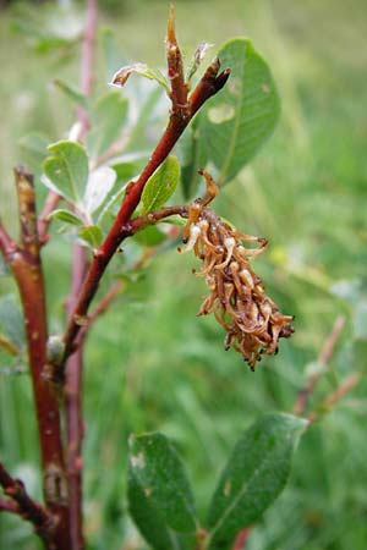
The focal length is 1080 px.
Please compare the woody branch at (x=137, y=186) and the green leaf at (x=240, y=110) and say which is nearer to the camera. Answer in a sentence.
In the comparison between the woody branch at (x=137, y=186) and the green leaf at (x=240, y=110), the closer to the camera is the woody branch.
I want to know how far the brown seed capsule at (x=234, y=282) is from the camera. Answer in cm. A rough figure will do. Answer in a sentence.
The camera sees the brown seed capsule at (x=234, y=282) at a depth of 14cm.
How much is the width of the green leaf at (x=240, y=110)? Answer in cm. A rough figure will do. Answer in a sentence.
From the image, the width of the green leaf at (x=240, y=110) is estimated at 1cm.
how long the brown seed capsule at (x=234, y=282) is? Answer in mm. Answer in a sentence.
The real-world length of the brown seed capsule at (x=234, y=282) comes to approximately 25mm.
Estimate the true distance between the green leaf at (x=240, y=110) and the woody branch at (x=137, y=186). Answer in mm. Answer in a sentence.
From the green leaf at (x=240, y=110) to the woody branch at (x=137, y=186) it is 42mm.
